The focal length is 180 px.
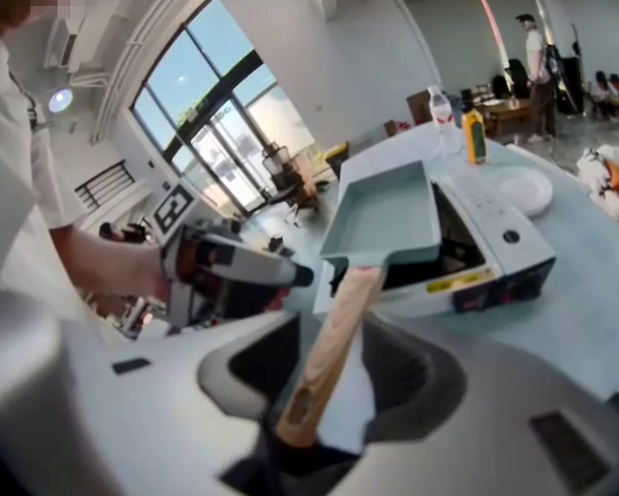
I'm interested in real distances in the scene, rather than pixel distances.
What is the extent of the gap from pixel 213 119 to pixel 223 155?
0.82 metres

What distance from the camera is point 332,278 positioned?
28.0cm

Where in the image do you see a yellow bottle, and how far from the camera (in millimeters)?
[477, 134], 269 millimeters

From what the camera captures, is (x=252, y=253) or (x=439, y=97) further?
(x=439, y=97)

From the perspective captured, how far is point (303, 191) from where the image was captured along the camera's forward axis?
2712mm

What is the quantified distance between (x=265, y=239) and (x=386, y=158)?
2.45 metres

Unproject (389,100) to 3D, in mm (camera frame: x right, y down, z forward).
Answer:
(1238, -2330, 2047)

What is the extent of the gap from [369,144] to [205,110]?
11.201ft

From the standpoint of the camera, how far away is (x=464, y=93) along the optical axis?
225 mm

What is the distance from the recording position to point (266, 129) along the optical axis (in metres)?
3.02

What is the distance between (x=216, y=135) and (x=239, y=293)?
4.37 meters

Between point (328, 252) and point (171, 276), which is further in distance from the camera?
point (328, 252)

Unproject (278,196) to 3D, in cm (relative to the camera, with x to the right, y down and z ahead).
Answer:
(-46.6, -75.2, 251.6)

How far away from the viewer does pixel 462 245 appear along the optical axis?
16.8cm

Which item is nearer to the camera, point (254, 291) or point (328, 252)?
point (254, 291)

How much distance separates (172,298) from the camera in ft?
0.61

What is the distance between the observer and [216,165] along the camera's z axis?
12.114 feet

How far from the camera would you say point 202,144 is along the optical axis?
337.3 cm

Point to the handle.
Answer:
(325,354)
